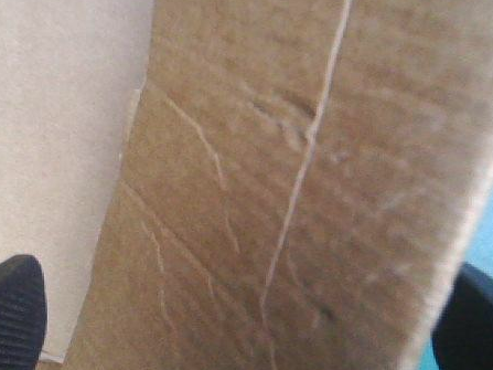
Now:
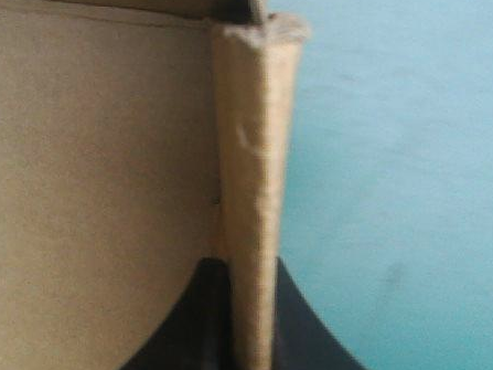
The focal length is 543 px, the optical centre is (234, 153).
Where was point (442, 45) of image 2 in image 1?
out of view
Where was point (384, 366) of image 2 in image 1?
out of view
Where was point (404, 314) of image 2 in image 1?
out of view
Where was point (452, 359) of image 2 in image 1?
out of view
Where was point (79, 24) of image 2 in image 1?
out of view
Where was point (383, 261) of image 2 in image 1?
out of view
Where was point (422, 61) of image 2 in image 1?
out of view
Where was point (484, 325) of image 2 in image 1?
out of view
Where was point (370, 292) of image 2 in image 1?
out of view
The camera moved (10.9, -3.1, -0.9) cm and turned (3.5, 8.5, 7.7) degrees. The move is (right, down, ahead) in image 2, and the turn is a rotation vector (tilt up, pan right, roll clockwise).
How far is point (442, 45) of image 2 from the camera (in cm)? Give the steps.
Same point in image 1: out of view, so can't triangulate
Depth by eye ≈ 19.4 cm
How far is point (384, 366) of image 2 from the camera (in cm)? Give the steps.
Same point in image 1: out of view, so can't triangulate
Depth by eye ≈ 21.1 cm
